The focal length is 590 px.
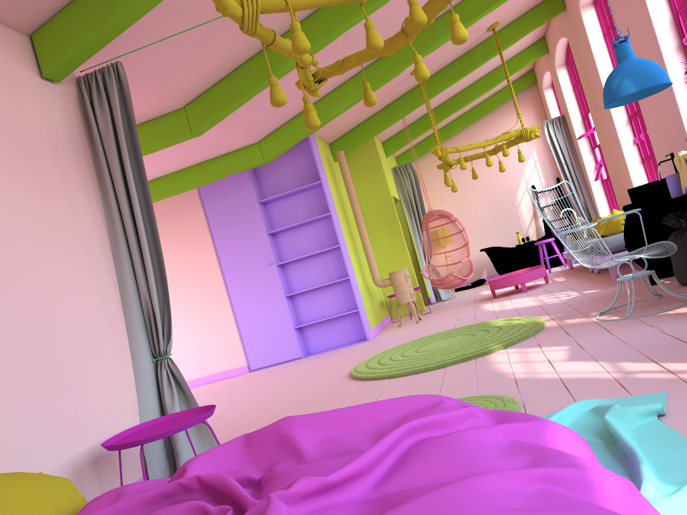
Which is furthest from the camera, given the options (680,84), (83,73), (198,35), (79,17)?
(680,84)

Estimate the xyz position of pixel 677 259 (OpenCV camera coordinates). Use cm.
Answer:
(299, -5, 534)

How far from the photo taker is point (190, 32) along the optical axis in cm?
465

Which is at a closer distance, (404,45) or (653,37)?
(404,45)

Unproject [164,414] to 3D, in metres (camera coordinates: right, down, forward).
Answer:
(-1.18, 0.99, 3.93)

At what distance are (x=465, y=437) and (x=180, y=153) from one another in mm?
6222

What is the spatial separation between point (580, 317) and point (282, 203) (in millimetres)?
4737

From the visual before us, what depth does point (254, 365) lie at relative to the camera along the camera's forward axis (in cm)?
863

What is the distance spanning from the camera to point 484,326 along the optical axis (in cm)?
611

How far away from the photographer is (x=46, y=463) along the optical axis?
2.91m

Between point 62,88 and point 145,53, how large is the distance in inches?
33.7

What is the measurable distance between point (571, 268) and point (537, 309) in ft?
13.1

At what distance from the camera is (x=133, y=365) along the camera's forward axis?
3797 millimetres

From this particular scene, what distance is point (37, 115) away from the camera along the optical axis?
360 cm

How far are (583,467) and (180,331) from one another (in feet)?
26.1

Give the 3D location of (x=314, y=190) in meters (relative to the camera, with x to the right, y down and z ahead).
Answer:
(-0.41, -1.07, 8.60)

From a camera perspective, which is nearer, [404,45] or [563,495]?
[563,495]

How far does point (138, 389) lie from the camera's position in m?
3.76

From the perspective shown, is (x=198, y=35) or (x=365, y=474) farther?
(x=198, y=35)

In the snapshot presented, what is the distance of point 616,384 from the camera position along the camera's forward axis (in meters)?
3.09

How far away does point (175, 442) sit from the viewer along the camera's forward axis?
146 inches

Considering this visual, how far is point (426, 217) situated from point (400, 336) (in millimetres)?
2719

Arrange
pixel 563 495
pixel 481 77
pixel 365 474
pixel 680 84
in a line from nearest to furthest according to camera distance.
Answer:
pixel 563 495, pixel 365 474, pixel 680 84, pixel 481 77
